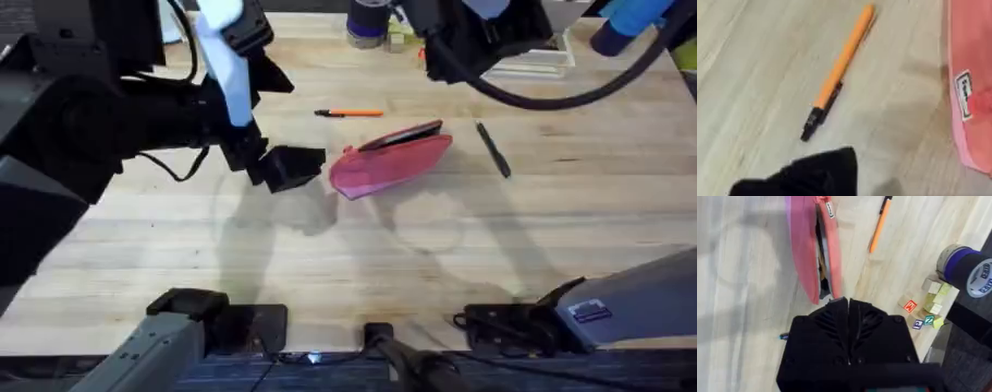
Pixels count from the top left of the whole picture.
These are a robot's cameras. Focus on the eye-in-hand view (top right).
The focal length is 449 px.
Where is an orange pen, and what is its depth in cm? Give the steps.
Position in the image: (839, 68)
Edges: (803, 141), (873, 5)
Span in the image = sqrt((873 - 803)^2 + (141 - 5)^2) = 153 px
True span: about 14.6 cm
Distance from the camera = focal length * true span / span in the image = 449 * 14.6 / 153 = 42.8 cm
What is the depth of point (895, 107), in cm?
40.6
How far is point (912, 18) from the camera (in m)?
0.425
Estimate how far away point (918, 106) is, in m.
0.401
